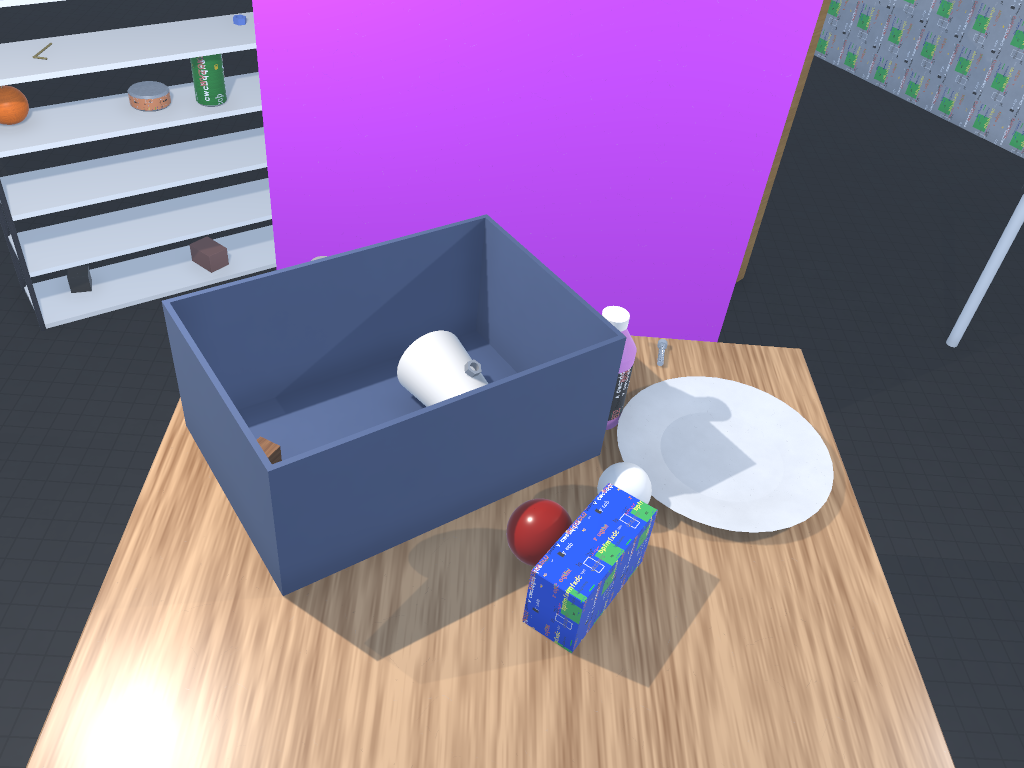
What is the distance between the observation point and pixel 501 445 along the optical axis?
2.976 feet

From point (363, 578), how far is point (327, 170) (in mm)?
781

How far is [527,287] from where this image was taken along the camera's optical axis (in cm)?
103.6

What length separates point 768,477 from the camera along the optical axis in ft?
3.354

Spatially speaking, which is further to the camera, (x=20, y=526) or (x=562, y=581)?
(x=20, y=526)

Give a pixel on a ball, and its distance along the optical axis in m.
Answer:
(536, 529), 0.862 m

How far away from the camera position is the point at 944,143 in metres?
3.277

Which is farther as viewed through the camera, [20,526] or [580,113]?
[20,526]

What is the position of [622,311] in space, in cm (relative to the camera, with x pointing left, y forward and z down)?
(-12.0, 99.0, -7.9)

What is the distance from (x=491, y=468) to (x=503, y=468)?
0.69 inches

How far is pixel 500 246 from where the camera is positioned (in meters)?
1.057

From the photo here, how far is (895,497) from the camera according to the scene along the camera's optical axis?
6.281 ft

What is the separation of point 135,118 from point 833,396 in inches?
66.14

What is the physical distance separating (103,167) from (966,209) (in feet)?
8.283

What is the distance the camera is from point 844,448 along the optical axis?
2.014 m

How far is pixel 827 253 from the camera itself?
2.629m

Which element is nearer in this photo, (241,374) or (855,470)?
(241,374)

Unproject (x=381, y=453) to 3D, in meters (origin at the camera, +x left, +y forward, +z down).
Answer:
(0.116, 0.807, 0.062)
